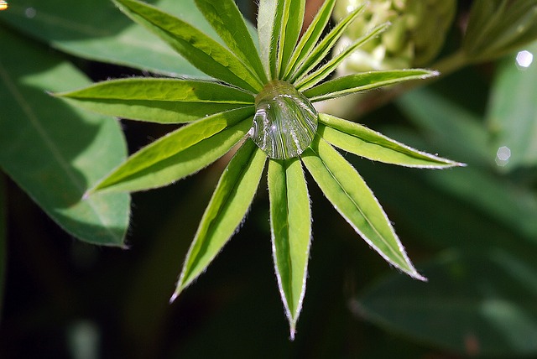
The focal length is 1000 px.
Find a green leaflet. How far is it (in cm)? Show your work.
Location: (158, 98)
Edge pixels: (55, 95), (252, 100)
Size in pixels = √((252 - 55)² + (100 - 95)²) = 197 px
Actual size ≈ 1.9 cm
Depth = focal length · actual size / size in pixels = 1000 · 1.9 / 197 = 9.6 cm
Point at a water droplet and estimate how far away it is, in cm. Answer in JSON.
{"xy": [283, 121], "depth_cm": 10.2}
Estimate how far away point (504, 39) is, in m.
0.126
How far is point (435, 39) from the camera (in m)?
0.131
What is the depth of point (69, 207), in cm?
11.9
